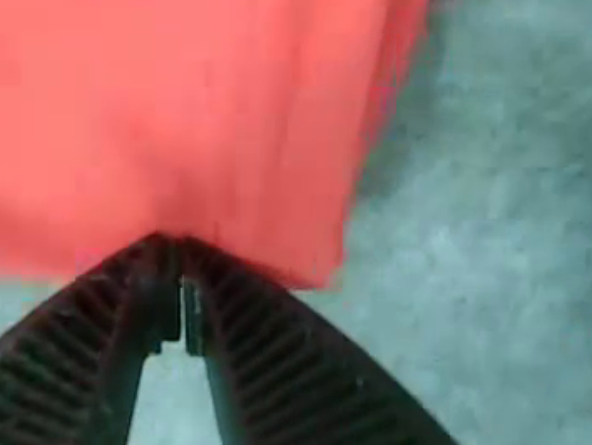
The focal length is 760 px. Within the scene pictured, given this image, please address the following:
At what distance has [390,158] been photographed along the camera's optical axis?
0.14 metres

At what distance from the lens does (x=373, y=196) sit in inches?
5.65

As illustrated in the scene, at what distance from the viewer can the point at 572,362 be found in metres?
0.17

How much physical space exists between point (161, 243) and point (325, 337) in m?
0.04

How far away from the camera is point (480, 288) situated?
6.15 inches

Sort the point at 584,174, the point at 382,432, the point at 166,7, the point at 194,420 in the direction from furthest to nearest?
1. the point at 194,420
2. the point at 584,174
3. the point at 166,7
4. the point at 382,432

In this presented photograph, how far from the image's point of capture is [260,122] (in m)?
0.13

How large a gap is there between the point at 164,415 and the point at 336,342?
0.08m

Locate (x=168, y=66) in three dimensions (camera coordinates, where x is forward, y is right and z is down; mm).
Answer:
(126, -22, -27)

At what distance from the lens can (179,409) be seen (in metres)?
0.18

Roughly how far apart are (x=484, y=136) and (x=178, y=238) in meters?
0.06

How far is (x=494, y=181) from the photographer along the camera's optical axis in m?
0.14

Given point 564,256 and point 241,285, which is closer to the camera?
point 241,285

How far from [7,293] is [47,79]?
0.166 feet

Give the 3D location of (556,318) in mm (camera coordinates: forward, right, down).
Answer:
(161, 52, 19)

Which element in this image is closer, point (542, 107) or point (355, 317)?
point (542, 107)

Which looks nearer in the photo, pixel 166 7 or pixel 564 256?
pixel 166 7

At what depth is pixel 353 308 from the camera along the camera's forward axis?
6.26 inches

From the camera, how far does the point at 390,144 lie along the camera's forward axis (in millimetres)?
138

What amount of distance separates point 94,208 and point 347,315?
5.6 centimetres

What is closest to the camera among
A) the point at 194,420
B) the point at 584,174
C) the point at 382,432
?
the point at 382,432

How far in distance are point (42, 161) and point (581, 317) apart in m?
0.11

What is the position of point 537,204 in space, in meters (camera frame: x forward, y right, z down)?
(0.145, 0.044, -0.003)
